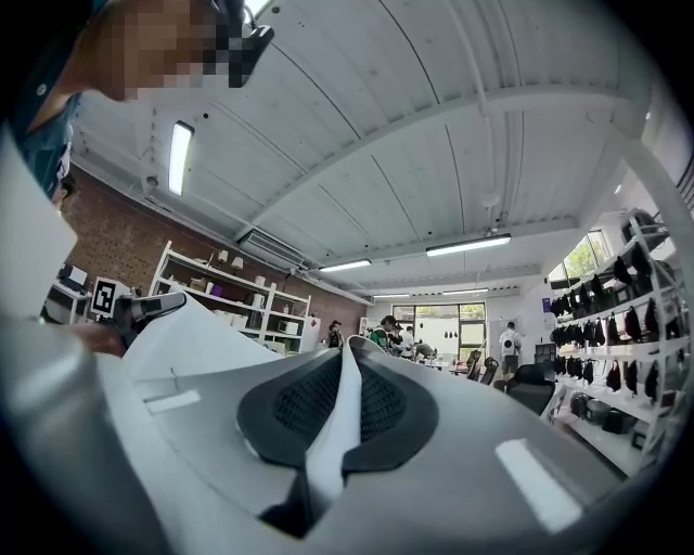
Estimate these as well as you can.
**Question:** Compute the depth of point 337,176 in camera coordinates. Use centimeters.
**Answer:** about 175.2 centimeters

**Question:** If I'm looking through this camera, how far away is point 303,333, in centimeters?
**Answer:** about 374.6 centimeters

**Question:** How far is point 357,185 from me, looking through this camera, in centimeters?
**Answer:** about 185.0 centimeters

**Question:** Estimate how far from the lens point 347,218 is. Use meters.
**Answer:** about 2.463 meters

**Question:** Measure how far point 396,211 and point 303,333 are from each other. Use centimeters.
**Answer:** about 330.0 centimeters

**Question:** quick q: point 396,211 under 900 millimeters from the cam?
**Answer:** no

